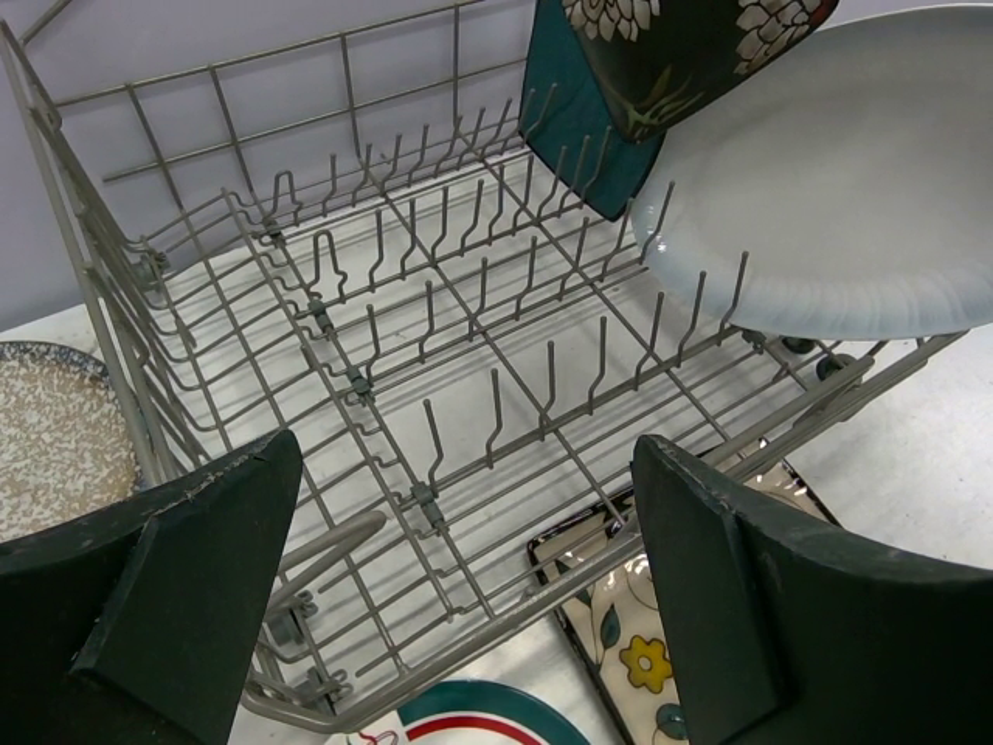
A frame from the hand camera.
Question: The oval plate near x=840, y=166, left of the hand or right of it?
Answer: right

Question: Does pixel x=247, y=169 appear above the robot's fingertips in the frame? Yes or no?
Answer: Yes.

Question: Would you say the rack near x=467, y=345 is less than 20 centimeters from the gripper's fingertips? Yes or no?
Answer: No.

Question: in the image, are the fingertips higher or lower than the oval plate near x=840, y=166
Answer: Lower.

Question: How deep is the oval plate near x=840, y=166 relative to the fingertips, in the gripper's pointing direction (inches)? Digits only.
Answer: 11.1

